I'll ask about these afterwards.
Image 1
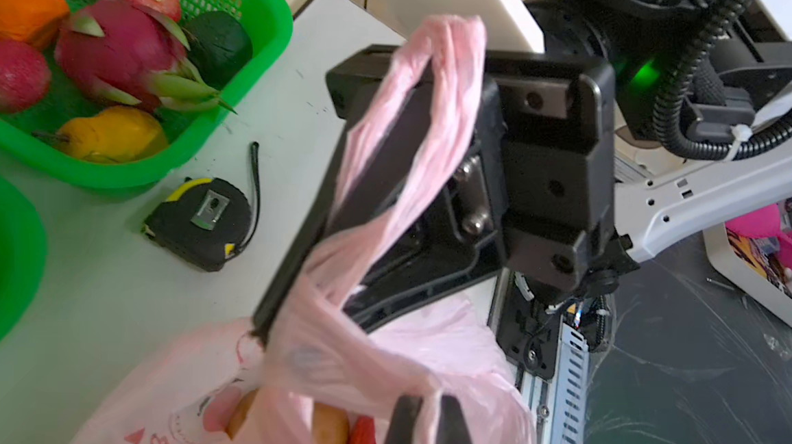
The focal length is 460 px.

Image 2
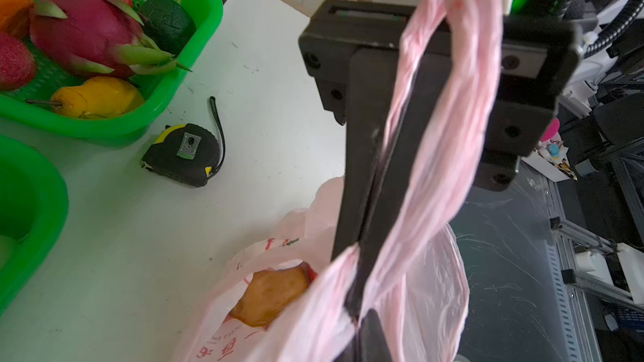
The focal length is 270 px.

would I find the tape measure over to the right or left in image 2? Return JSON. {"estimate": "left"}
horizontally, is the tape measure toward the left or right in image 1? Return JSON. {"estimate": "left"}
